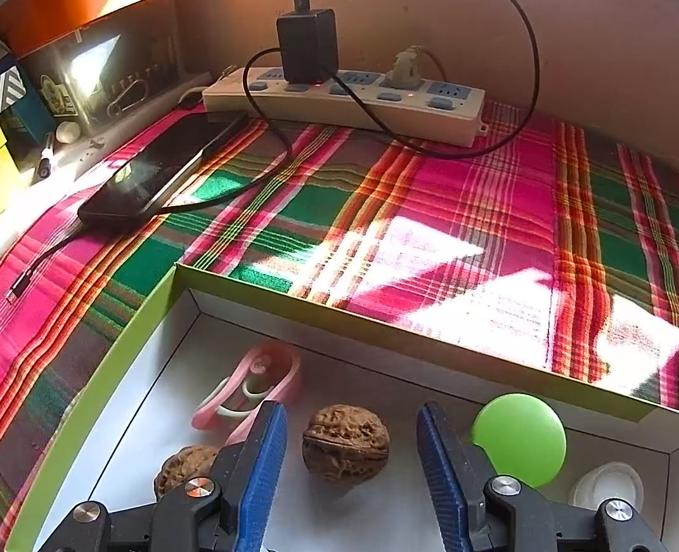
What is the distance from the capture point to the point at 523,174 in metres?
0.256

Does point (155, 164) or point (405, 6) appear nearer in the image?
point (155, 164)

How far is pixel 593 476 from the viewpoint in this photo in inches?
4.07

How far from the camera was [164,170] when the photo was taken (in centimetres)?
26.2

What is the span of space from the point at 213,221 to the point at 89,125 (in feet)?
0.962

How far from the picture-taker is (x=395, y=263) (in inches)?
7.86

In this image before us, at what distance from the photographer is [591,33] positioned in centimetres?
25.2

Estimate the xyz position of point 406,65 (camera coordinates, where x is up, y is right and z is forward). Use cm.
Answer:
(18.0, 5.5, 29.4)

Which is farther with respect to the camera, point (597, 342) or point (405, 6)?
point (405, 6)

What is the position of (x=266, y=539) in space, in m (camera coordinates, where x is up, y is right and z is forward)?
(-0.094, -0.027, 0.115)

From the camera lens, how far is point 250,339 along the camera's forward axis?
0.173m

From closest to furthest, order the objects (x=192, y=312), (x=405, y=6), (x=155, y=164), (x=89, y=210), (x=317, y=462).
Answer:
(x=317, y=462) < (x=192, y=312) < (x=89, y=210) < (x=155, y=164) < (x=405, y=6)

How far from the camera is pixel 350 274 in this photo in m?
0.197

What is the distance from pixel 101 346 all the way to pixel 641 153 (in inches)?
18.61

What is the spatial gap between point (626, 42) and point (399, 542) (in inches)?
16.31

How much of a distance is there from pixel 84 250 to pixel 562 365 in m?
0.296

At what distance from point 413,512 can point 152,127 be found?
41.2cm

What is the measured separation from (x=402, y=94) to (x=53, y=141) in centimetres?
42.5

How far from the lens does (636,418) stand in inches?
4.26

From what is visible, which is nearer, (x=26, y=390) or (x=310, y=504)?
(x=310, y=504)

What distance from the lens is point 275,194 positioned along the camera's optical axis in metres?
0.248

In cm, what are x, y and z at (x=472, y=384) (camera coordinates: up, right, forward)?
(-4.0, 4.9, 13.5)

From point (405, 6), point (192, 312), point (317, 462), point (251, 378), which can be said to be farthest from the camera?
point (405, 6)
